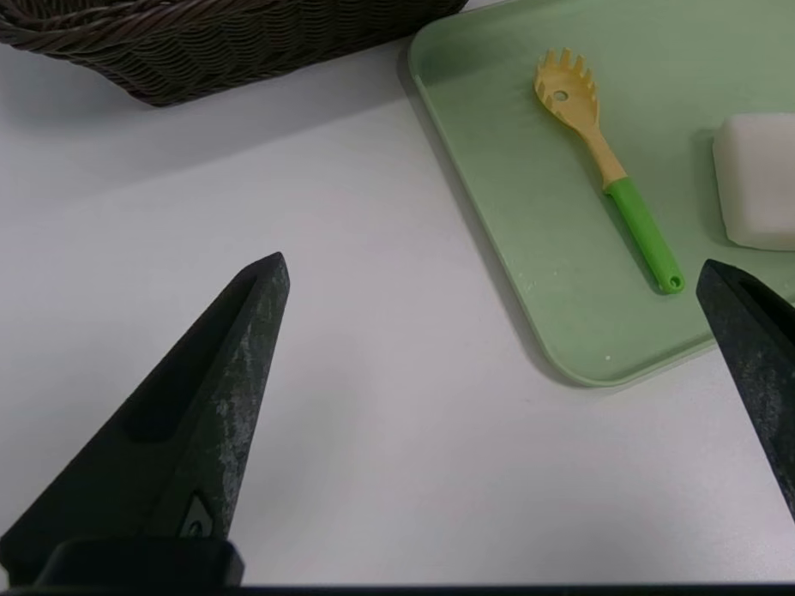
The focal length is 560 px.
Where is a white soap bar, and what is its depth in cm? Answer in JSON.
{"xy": [779, 198], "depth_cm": 31.7}
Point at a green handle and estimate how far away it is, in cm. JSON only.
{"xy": [623, 191], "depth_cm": 33.0}
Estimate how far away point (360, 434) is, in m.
0.29
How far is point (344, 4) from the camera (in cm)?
31.5
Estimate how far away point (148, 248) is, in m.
0.32
